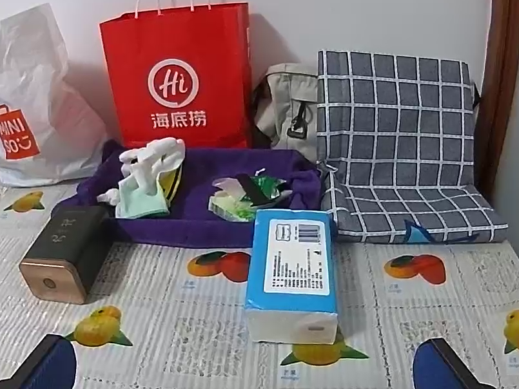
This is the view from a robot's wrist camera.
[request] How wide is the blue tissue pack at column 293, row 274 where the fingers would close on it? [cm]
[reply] 9.0 centimeters
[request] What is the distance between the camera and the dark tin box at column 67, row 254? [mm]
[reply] Looks like 432 millimeters.
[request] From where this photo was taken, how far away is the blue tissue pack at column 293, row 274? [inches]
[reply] About 15.7 inches from the camera.
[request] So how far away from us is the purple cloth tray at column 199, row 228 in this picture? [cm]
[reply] It's roughly 51.1 centimeters from the lens.
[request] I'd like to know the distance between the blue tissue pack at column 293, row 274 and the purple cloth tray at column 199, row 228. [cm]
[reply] About 16.2 centimeters apart.
